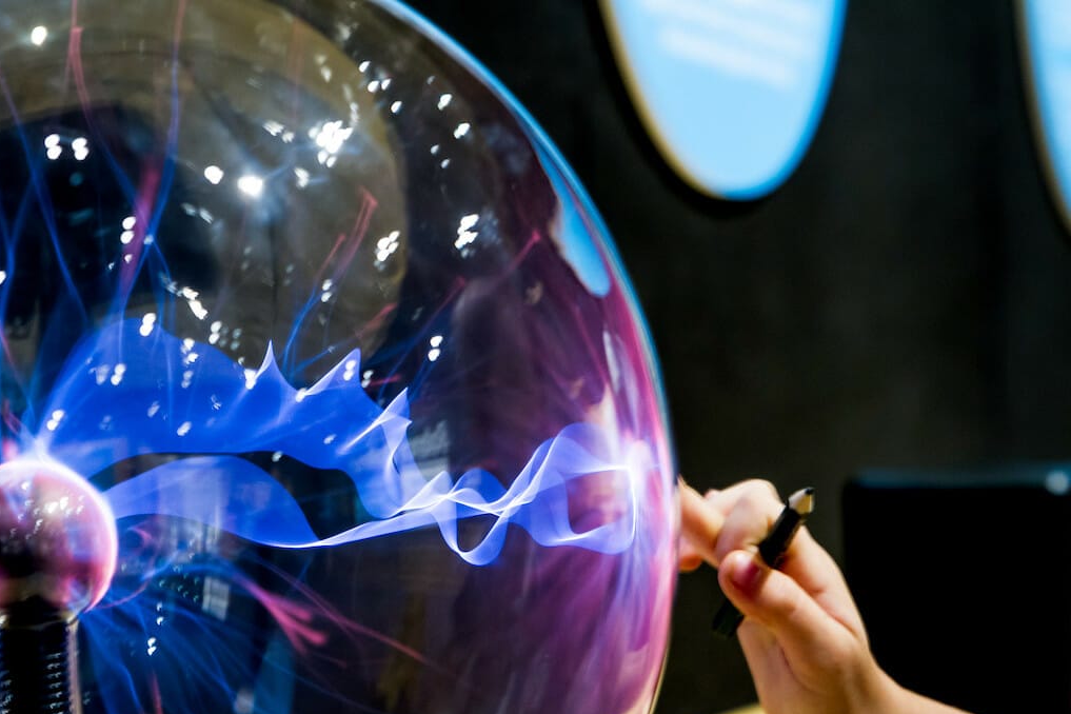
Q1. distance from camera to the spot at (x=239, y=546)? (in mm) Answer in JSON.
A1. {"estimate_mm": 640}

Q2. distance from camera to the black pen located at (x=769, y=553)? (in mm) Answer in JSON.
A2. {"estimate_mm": 928}

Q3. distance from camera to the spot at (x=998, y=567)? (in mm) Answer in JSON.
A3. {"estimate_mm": 1281}

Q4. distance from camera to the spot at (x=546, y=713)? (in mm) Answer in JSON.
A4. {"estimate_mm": 688}

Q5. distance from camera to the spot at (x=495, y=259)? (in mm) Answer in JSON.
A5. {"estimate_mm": 699}

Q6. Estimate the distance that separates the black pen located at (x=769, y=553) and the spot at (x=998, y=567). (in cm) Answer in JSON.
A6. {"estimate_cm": 41.5}

